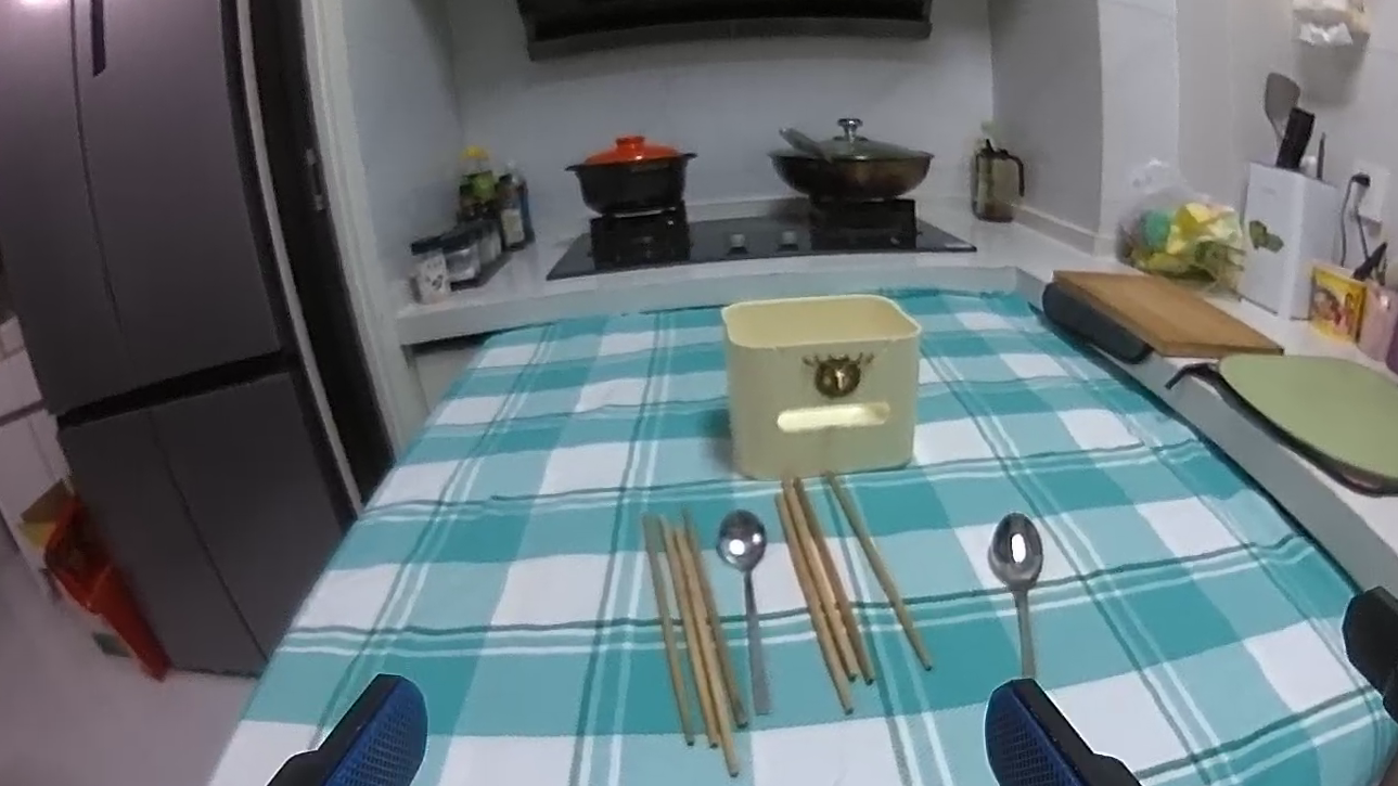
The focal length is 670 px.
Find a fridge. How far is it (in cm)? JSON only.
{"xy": [155, 305], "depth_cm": 88.2}
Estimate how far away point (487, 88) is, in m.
1.274
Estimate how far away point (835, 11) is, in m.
1.126
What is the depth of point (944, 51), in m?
1.240
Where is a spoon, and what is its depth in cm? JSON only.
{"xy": [740, 544], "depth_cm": 47.8}
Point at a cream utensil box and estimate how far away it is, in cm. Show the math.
Location: (818, 373)
Endpoints: (728, 393), (918, 379)
Size in pixels = √((918 - 728)² + (393 - 379)²) = 191 px
Physical size ≈ 16.0 cm
Depth = focal length × physical size / size in pixels = 670 × 16.0 / 191 = 56.1 cm
